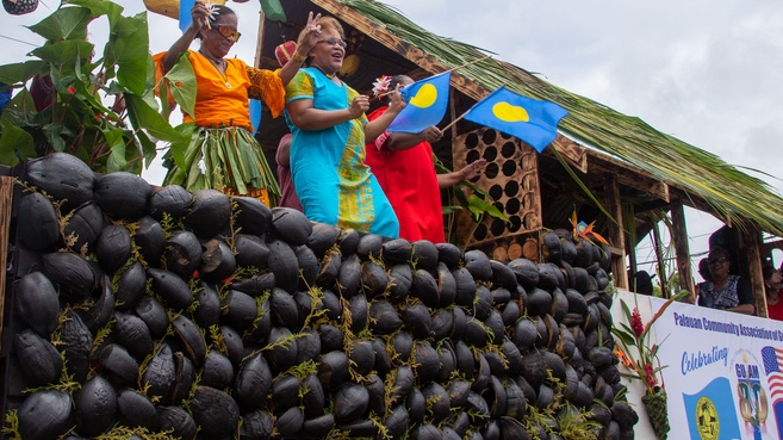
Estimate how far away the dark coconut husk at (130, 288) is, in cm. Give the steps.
Opposite edges: (134, 262), (127, 309)
Physical size ≈ 19.3 cm
Apparent size = √((134 - 127)² + (309 - 262)²) = 48 px
Focal length ≈ 990 px
Depth = focal length × physical size / apparent size = 990 × 19.3 / 48 = 398.1 cm
